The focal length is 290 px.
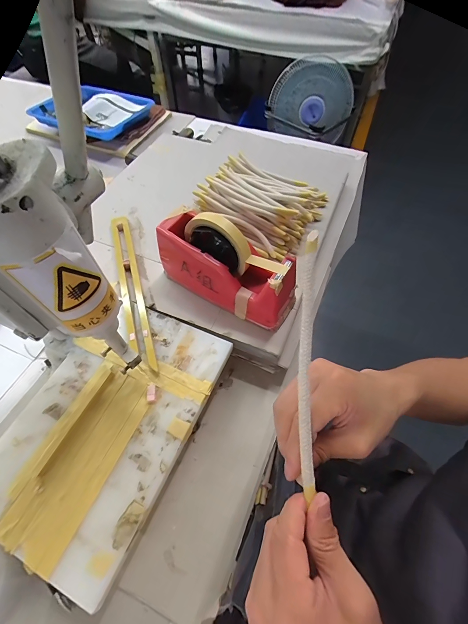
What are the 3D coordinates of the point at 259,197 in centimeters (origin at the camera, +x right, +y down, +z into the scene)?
(4.3, -19.2, 48.2)

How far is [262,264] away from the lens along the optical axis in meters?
0.358

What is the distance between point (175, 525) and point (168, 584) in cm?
5.2

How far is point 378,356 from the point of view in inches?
52.80

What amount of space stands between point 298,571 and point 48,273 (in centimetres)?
24.9

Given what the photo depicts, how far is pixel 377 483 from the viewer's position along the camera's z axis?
432 mm

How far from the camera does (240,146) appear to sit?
718 millimetres

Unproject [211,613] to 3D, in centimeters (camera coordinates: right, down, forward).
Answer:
(-2.3, 31.4, 29.9)

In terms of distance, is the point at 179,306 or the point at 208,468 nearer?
the point at 208,468

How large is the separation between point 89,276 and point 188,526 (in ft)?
1.036

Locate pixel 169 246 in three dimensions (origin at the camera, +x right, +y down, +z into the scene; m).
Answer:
(-0.088, -0.089, 0.395)

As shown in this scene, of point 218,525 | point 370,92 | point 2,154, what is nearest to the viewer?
point 2,154

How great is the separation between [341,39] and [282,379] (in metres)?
1.933

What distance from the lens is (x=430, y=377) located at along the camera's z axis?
32.5 cm

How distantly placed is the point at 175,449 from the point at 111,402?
101 millimetres

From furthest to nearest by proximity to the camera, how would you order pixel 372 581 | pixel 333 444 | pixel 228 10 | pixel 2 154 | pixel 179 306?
pixel 228 10 > pixel 179 306 > pixel 372 581 > pixel 333 444 > pixel 2 154

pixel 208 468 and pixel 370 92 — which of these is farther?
pixel 370 92

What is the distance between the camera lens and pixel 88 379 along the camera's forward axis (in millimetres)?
376

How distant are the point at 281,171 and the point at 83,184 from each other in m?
0.606

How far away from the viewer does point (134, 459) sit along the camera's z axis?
32.8 cm

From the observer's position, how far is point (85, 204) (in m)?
0.256

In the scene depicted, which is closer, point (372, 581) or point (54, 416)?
point (372, 581)

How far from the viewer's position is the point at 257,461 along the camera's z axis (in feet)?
1.246
